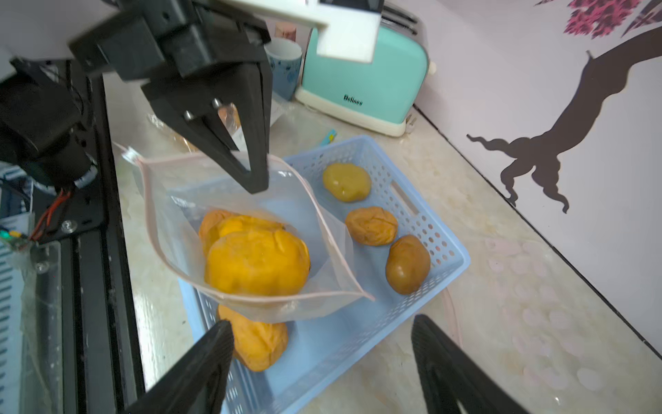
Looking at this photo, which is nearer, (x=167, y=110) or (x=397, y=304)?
(x=167, y=110)

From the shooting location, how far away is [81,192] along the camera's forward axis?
0.331m

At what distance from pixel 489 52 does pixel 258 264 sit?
0.643 m

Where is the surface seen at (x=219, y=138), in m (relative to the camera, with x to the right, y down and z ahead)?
(-0.074, -0.041, 0.168)

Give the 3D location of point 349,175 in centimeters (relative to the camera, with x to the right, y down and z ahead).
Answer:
(4.6, -3.8, 40.1)

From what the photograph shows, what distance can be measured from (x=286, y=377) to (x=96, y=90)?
1.934 feet

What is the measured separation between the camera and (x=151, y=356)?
262 mm

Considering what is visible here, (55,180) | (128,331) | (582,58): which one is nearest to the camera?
(128,331)

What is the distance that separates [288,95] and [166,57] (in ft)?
1.523

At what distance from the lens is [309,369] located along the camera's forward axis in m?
0.282

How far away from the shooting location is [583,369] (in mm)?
353

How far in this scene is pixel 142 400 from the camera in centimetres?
5.9

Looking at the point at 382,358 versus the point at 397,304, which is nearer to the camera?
the point at 382,358

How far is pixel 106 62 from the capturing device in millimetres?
105

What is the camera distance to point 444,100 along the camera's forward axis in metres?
0.625

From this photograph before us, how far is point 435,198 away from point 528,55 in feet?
1.065

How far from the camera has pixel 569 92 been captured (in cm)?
43.7
